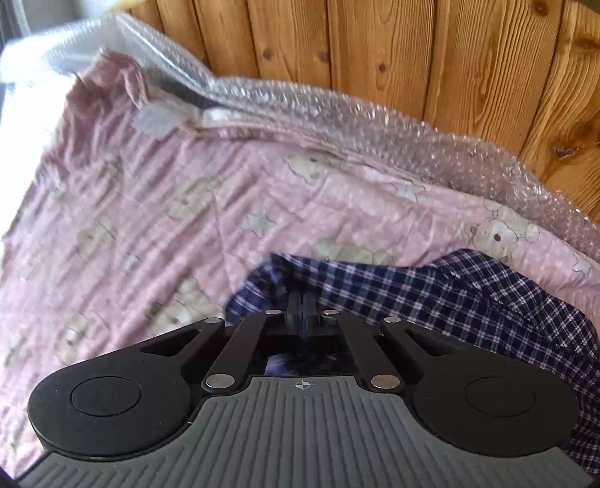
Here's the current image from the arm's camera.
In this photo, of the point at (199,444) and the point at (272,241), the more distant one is the point at (272,241).
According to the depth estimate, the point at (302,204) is 225 millimeters from the camera.
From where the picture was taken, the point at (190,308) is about 184 millimeters away.
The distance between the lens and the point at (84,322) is 176 millimeters.
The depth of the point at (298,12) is 155 millimeters.
